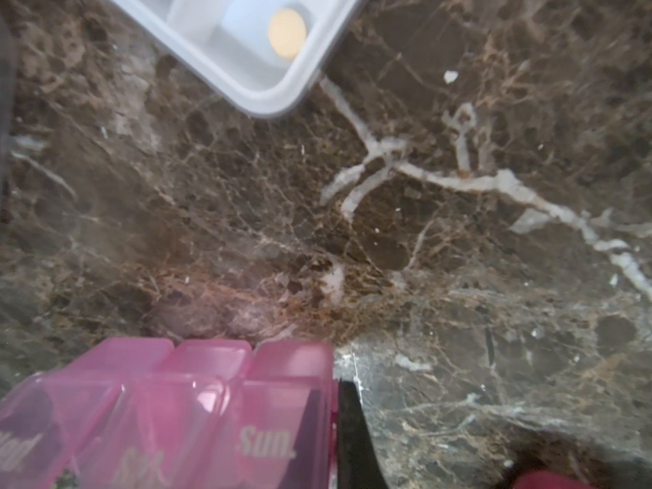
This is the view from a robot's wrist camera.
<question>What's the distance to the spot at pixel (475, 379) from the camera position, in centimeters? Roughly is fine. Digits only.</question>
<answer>11</answer>
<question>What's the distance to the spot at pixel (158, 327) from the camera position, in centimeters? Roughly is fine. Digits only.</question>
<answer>12</answer>
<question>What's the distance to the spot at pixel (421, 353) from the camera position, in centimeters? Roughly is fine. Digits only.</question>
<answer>11</answer>
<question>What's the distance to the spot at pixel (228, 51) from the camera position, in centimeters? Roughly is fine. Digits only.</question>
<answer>8</answer>
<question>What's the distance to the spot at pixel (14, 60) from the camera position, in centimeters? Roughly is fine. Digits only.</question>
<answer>9</answer>
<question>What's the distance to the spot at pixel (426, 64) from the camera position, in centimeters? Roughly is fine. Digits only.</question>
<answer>9</answer>
